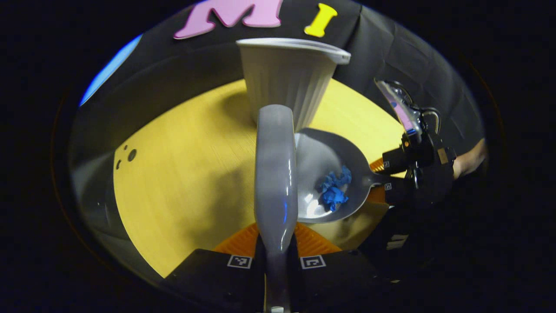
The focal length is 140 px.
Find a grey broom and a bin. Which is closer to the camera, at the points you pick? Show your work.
Grey broom: at (275, 174), depth ~ 11.2 cm
Bin: at (286, 78), depth ~ 18.3 cm
Compare the depths: 11.2 < 18.3
Closer: grey broom
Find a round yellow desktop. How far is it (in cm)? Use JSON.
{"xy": [182, 174], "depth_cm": 27.5}
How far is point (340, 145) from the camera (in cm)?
28.9
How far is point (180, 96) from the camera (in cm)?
37.2
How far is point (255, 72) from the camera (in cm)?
18.9
